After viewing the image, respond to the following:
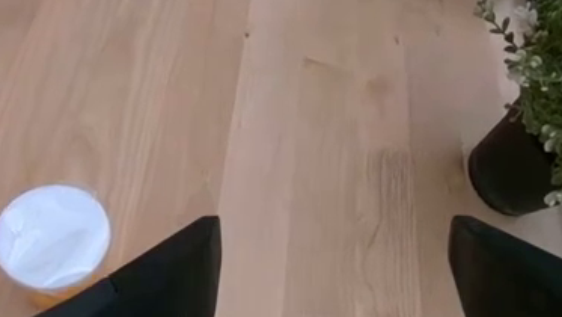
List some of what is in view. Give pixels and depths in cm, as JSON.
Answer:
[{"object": "capped bottle", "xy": [51, 239], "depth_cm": 20.2}]

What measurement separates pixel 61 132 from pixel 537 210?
0.333 meters

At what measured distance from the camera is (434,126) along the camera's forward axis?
1.289ft

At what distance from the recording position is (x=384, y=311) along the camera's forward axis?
306 millimetres

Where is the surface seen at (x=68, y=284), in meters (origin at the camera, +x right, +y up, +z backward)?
(-0.085, -0.051, -0.197)

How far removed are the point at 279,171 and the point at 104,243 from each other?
0.143 m

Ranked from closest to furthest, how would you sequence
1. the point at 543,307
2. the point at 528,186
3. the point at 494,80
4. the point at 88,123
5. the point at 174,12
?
the point at 543,307
the point at 88,123
the point at 528,186
the point at 174,12
the point at 494,80

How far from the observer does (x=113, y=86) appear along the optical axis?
1.040ft

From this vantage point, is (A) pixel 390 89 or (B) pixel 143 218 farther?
(A) pixel 390 89

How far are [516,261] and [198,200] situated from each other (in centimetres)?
23.8

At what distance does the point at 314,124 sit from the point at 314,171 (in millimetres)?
38

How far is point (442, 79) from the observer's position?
42.1 centimetres

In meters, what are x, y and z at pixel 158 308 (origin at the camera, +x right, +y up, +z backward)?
(-0.017, -0.021, -0.070)

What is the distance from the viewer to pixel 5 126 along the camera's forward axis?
28.3 cm

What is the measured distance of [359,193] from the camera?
34.0 cm

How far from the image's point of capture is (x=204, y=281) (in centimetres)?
9.1

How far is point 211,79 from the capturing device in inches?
13.53

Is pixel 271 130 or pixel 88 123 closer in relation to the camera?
pixel 88 123
